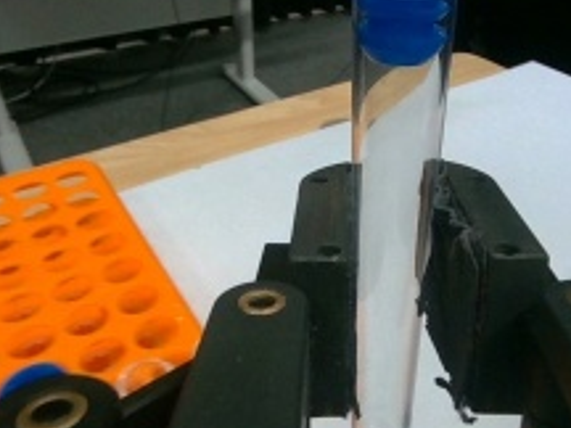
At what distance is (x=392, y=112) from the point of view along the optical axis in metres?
0.070

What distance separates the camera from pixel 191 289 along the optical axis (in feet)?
1.105

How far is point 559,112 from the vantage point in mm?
512

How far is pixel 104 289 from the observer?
0.271 m

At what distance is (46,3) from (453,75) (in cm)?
129.3

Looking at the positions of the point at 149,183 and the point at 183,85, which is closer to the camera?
the point at 149,183

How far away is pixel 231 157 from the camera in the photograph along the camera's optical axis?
1.595 feet

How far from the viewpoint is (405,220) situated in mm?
78

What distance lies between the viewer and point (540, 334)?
7.0 centimetres

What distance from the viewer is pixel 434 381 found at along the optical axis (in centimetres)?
28.3

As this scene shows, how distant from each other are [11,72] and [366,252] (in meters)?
2.136

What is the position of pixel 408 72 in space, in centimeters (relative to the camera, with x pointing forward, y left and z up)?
(6.6, -1.5, 1.7)

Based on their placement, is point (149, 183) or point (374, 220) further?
point (149, 183)

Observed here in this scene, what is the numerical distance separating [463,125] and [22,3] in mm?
1398

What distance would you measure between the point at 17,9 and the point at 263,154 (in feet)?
4.436

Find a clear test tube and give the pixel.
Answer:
(392, 204)

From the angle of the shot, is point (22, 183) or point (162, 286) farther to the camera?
point (22, 183)

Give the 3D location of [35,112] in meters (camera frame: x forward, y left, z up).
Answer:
(1.802, 0.752, 0.310)
